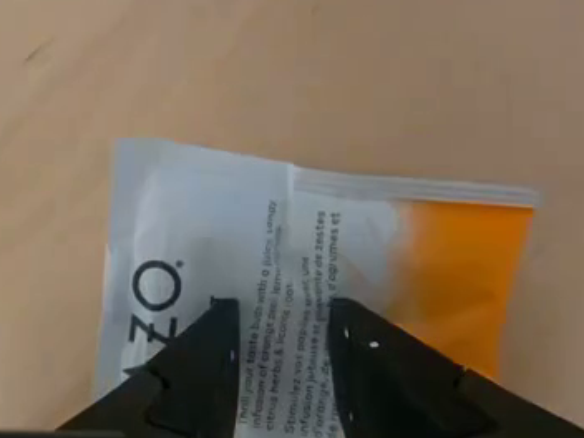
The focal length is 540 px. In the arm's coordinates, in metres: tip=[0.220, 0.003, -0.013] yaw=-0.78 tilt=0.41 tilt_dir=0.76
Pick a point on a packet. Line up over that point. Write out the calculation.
Packet: at (180, 241)
Where the gripper would land: (268, 322)
Offset right in the image: about -0.018 m
Offset up in the image: about 0.017 m
Image right, in the arm's axes = (cos(yaw), sin(yaw)) = (cos(-0.78), sin(-0.78)) = (0.711, -0.703)
Image up, in the arm's axes = (-sin(yaw), cos(yaw)) = (0.703, 0.711)
Move = offset right * image right + offset up * image up = -0.018 * (0.711, -0.703) + 0.017 * (0.703, 0.711) = (-0.001, 0.025) m
Goal = tip + move = (0.220, 0.003) + (-0.001, 0.025) = (0.219, 0.028) m
Distance to move = sqrt((-0.001)^2 + 0.025^2) = 0.025 m
Lined up already (within 0.02 m)? 0.025 >= 0.02, so no
